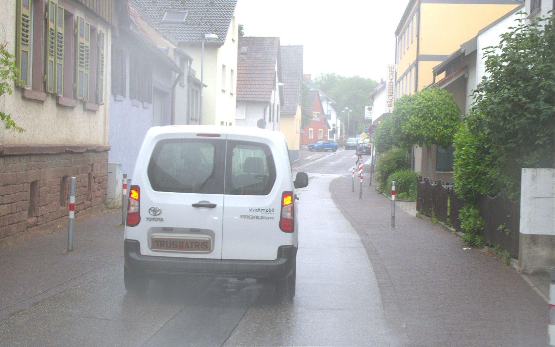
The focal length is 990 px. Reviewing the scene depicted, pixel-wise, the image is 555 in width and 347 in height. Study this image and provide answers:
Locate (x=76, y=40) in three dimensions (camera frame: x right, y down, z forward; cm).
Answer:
(-364, -236, 1814)

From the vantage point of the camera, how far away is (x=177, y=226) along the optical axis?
376 inches

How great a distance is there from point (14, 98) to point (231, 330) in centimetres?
594

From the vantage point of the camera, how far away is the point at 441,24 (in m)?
46.8

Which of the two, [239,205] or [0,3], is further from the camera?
[0,3]

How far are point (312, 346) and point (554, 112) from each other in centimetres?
580

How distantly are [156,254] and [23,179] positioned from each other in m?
5.42

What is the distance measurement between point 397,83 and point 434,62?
19442 millimetres

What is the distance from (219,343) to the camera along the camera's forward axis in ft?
31.2

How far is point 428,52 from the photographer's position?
154ft

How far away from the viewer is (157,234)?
957cm

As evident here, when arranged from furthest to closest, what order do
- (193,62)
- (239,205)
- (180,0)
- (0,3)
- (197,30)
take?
(180,0) → (197,30) → (193,62) → (0,3) → (239,205)

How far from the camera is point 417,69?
178ft

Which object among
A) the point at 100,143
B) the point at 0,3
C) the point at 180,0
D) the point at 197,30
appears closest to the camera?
the point at 0,3

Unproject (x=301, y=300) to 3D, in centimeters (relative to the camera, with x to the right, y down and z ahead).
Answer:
(25, 126, 961)

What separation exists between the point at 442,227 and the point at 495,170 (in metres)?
5.47

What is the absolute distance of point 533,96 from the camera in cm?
1281

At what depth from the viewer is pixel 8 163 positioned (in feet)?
44.5

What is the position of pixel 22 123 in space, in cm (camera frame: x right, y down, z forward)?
(-366, -67, 1432)

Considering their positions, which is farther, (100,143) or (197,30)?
(197,30)

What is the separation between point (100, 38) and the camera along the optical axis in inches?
800

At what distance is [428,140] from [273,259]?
24755mm

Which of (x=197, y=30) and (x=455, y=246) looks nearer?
(x=455, y=246)
